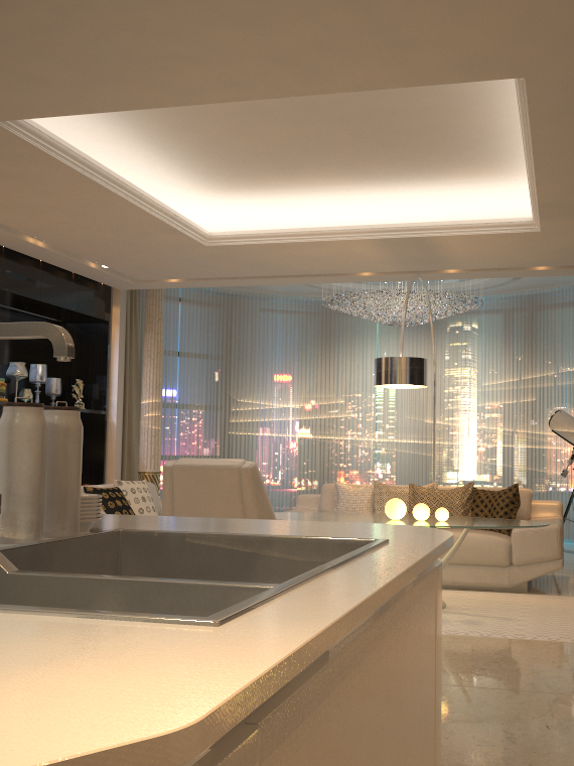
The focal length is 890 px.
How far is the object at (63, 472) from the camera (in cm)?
146.1
